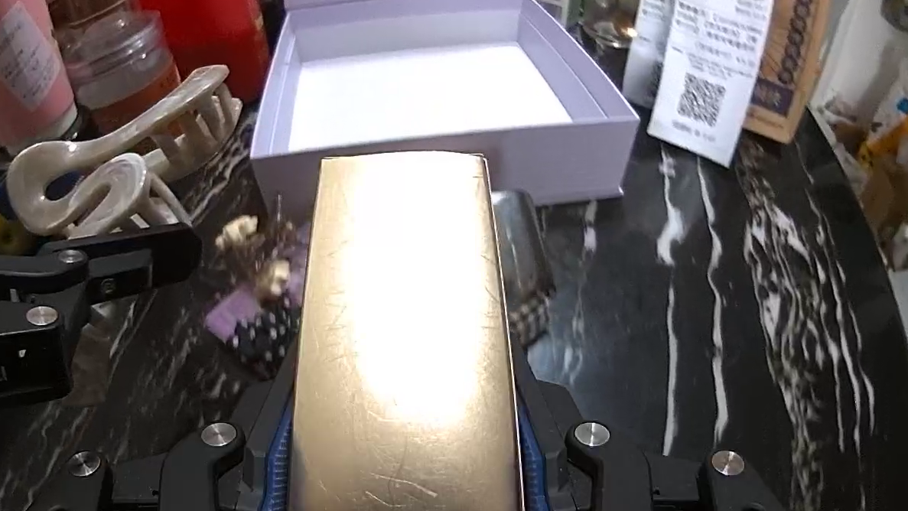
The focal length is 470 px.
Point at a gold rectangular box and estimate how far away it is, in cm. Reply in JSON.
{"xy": [405, 481], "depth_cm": 7.8}
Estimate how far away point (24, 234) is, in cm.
25.1
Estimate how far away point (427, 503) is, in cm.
7.6
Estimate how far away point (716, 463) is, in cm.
6.1
